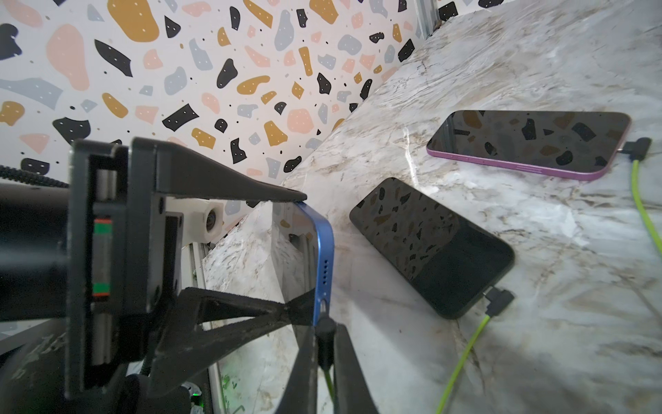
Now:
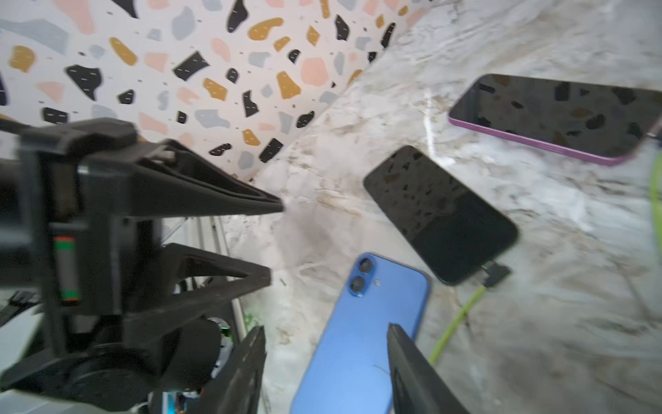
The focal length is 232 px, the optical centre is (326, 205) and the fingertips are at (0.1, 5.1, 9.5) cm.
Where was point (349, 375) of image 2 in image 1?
out of view
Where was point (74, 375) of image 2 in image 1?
out of view
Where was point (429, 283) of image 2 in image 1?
[427, 319]
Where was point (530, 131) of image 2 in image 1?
[507, 156]
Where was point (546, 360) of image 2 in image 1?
[574, 400]
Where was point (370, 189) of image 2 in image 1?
[357, 223]
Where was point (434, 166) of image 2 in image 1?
[419, 195]
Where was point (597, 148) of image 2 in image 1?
[573, 166]
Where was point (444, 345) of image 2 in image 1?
[452, 392]
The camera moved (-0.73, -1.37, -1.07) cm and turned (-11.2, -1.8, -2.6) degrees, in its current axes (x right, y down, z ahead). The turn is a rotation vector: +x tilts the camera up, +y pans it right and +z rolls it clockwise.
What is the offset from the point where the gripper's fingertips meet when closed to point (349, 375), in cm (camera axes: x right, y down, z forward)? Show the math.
Match in image 1: out of view, so can't triangulate
Depth ≈ 18.7 cm
Right of the camera ≈ 1.8 cm
Down from the camera ≈ 12.7 cm
Offset = (right, down, depth) - fingertips = (1.8, 12.7, 18.7) - (0.1, 5.1, 9.5) = (1.7, 7.6, 9.2) cm
Between the fingers? no
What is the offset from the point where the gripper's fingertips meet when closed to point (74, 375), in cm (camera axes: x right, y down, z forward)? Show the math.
Match in image 1: out of view, so can't triangulate
Depth ≈ 14.6 cm
Right of the camera ≈ -15.8 cm
Down from the camera ≈ 10.0 cm
Offset = (right, down, depth) - fingertips = (-15.8, 10.0, 14.6) - (0.1, 5.1, 9.5) = (-15.9, 4.9, 5.1) cm
Between the fingers? no
